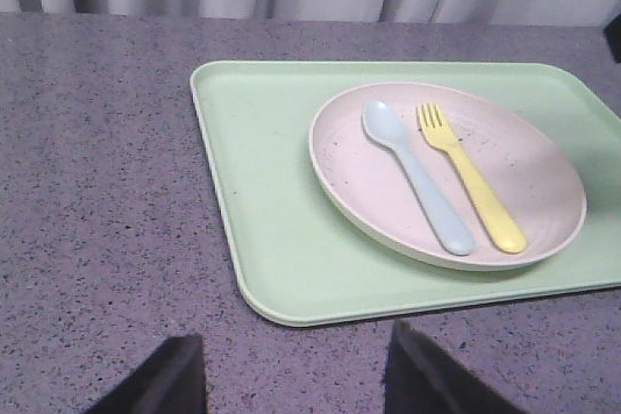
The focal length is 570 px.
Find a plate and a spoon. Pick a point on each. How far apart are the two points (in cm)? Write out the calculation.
Plate: pixel (530, 175), depth ≈ 44.1 cm
Spoon: pixel (383, 126), depth ≈ 45.3 cm
Offset across the image ≈ 11.8 cm
Depth offset = 45.3 - 44.1 = 1.2 cm
Total distance = √(offset across the image² + depth offset²) = √(11.8² + 1.2²) = 11.9 cm
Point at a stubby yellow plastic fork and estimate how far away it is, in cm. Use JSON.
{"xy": [501, 228], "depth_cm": 39.1}
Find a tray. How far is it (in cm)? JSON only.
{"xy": [308, 269], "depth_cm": 35.3}
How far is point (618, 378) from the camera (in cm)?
33.5
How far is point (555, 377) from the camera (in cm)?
32.9
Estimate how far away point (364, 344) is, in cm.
32.4
